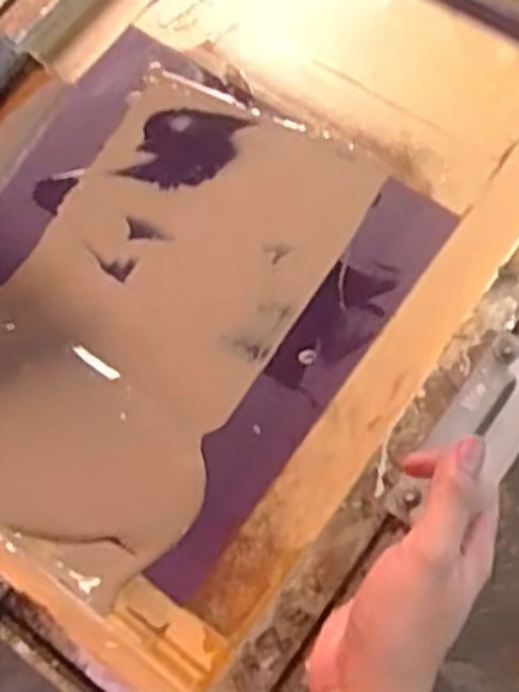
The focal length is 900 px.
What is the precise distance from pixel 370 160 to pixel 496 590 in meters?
1.081

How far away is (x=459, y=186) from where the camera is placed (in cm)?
55.7

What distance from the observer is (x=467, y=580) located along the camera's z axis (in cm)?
40.1

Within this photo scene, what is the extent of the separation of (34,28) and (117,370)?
9.84 inches

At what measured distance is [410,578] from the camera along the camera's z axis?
0.392m

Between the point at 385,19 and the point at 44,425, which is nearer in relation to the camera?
the point at 44,425

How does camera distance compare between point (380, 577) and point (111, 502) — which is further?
point (111, 502)

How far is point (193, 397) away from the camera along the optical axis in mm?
525

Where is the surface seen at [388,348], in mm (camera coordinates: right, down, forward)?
(75, 1, 522)

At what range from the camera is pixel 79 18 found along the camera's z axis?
2.005 feet

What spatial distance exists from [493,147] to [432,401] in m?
0.184

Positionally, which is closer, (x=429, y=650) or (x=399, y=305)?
(x=429, y=650)

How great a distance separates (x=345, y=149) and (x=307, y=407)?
0.567 feet

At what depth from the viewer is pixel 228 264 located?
551 mm

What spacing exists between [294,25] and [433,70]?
10.1 centimetres

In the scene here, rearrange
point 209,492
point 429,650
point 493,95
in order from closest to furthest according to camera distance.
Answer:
point 429,650, point 209,492, point 493,95

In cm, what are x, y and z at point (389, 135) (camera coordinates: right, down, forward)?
(8.4, -13.6, 57.3)

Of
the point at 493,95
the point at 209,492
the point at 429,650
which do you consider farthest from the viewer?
the point at 493,95

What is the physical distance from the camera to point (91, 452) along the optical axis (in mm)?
518

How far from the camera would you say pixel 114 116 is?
1.943ft

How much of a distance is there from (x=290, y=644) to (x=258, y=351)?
0.544ft

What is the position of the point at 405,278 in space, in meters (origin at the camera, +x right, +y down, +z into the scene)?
(0.088, -0.041, 0.535)

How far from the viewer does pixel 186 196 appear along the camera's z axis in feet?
1.875
